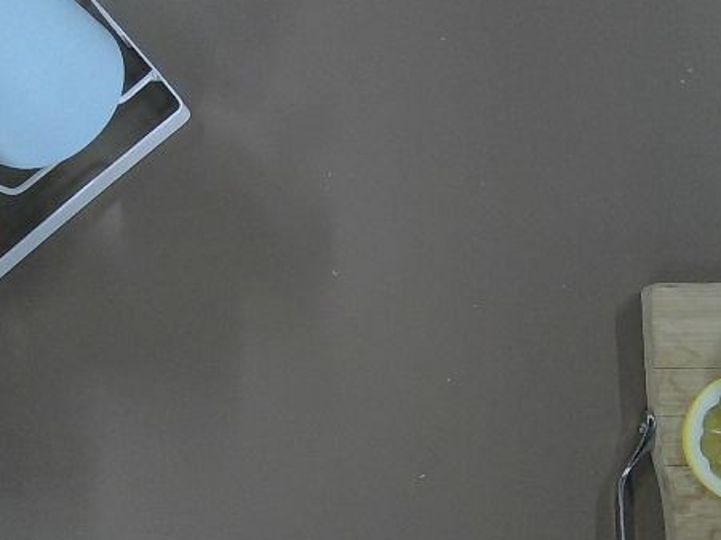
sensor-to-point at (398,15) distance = 40 cm
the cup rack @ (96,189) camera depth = 39 cm
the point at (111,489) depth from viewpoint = 37 cm
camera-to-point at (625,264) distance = 37 cm
